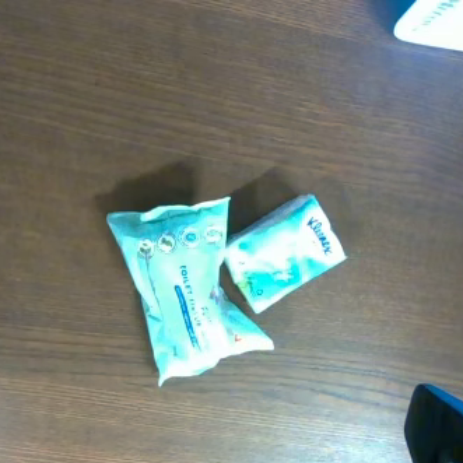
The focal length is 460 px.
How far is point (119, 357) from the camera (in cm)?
32.6
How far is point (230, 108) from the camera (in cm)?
32.7
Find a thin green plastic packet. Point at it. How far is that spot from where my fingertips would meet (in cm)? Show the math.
Where the fingertips would meet: pixel (181, 413), depth ≈ 9.5 cm
Thin green plastic packet: pixel (171, 238), depth ≈ 29.4 cm
Forward = object depth − fingertip depth = 29.4 − 9.5 = 19.9 cm
Right of the fingertips ≈ -0.8 cm
Down from the fingertips ≈ -4.3 cm
Total distance = √(forward² + right² + down²) = √(19.9² + (-0.8)² + (-4.3)²) = 20.4 cm
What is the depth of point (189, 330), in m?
0.294
